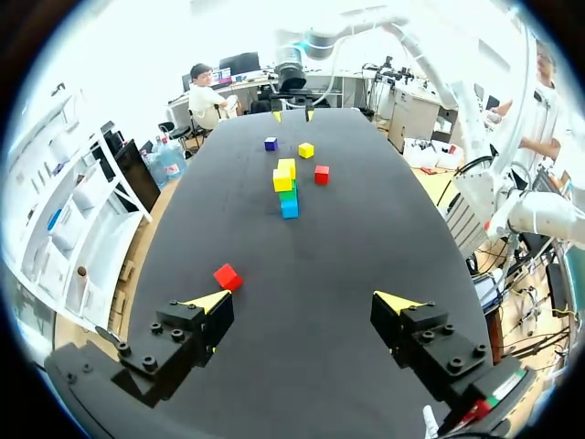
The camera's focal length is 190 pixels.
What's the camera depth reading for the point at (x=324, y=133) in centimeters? Roughly 62.0 centimeters from the viewpoint.
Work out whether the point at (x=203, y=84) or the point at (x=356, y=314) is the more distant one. Probably the point at (x=203, y=84).
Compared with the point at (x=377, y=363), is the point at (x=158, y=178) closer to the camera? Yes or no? no
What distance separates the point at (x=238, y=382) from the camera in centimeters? Approximately 19.2 centimeters.
